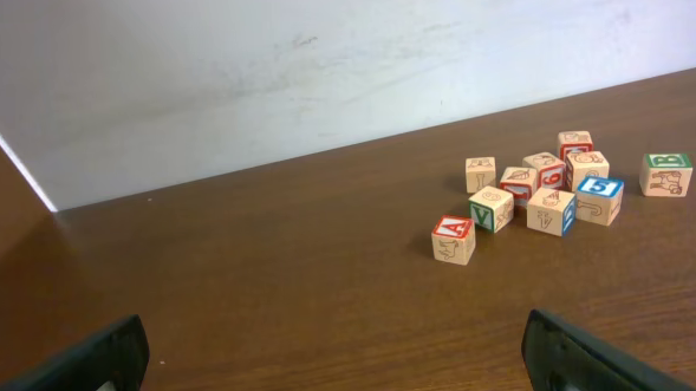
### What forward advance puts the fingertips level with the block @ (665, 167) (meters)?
0.249 meters

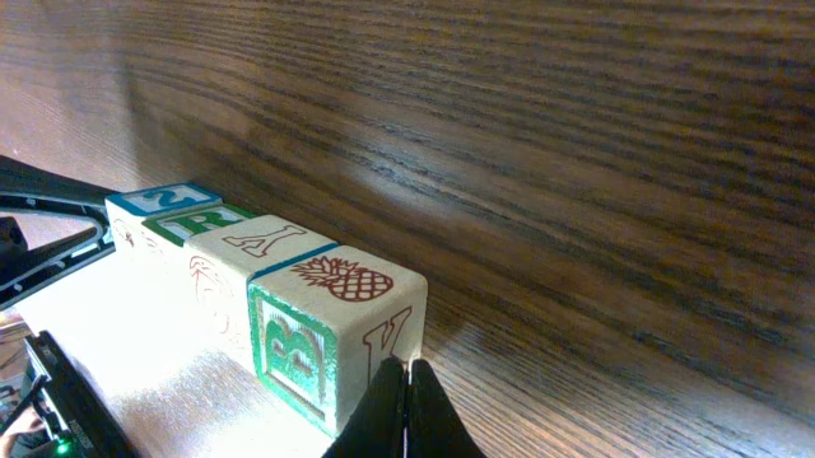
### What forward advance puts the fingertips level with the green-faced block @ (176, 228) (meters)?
0.040 meters

